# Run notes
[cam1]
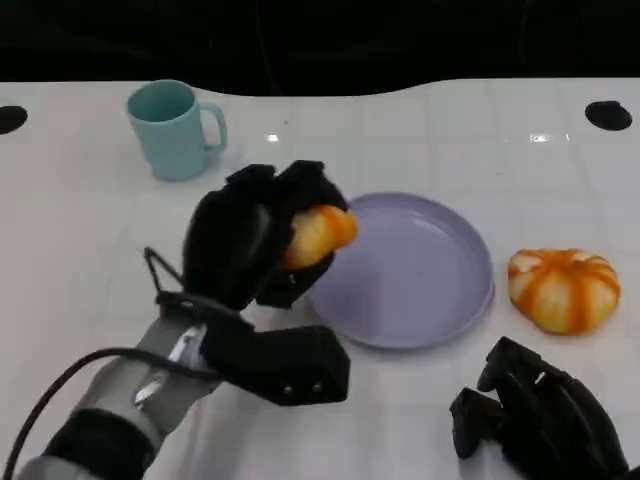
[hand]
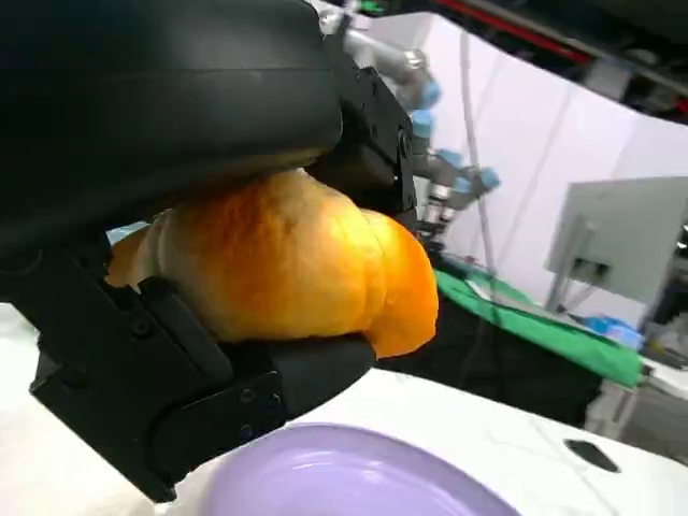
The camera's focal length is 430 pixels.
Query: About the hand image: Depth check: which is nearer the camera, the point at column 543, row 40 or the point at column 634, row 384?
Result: the point at column 634, row 384
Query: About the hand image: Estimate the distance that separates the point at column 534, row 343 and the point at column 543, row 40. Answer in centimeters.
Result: 283.6 cm
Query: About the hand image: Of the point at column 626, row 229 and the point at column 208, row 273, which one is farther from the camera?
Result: the point at column 626, row 229
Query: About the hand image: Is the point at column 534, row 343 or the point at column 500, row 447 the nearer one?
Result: the point at column 500, row 447
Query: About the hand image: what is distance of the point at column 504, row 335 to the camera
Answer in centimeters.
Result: 83.2 cm
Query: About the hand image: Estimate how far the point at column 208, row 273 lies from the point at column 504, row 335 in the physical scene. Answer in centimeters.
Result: 82.8 cm
